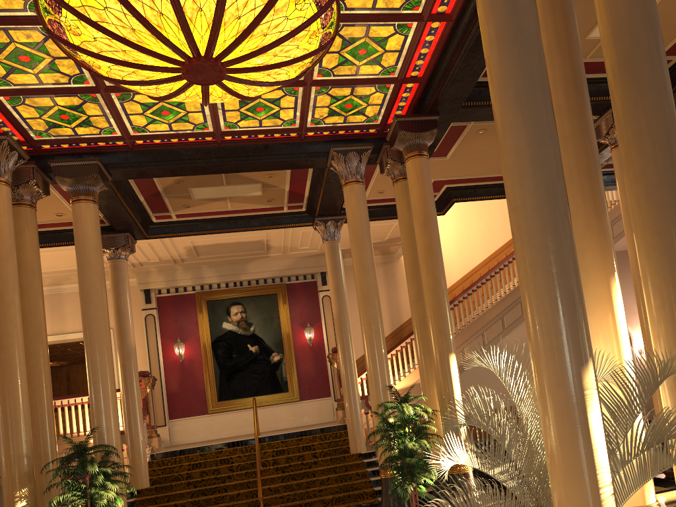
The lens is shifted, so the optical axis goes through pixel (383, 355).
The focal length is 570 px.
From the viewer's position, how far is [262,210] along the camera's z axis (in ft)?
39.2

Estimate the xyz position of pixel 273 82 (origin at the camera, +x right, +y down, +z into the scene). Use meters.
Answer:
(-1.32, -3.17, 6.67)

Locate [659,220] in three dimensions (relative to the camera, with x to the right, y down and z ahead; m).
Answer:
(1.65, -0.81, 3.46)

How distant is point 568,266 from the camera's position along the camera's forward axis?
3256mm

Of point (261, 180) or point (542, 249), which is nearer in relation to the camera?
point (542, 249)

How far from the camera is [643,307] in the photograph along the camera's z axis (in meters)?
8.86

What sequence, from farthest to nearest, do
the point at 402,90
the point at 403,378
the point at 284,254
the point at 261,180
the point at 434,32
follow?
the point at 284,254 > the point at 403,378 > the point at 261,180 > the point at 402,90 > the point at 434,32

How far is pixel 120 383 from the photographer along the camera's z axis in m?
11.0

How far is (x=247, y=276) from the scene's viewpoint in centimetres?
1615

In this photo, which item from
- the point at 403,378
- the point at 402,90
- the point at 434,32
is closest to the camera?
the point at 434,32

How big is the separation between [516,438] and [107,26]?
17.4 ft

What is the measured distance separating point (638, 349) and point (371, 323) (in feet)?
43.8

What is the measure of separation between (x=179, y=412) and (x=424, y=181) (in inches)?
415

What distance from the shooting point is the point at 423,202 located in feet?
27.0

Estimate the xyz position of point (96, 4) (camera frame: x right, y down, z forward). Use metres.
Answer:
(-2.63, -3.17, 5.17)

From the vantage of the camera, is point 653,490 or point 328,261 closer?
point 653,490

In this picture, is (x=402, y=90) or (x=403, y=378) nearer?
(x=402, y=90)

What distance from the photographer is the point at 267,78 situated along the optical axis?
255 inches

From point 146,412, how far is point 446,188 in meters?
7.91

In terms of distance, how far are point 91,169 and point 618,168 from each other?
311 inches

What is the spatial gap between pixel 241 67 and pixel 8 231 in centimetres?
371

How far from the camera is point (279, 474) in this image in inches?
439

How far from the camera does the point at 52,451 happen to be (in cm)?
782
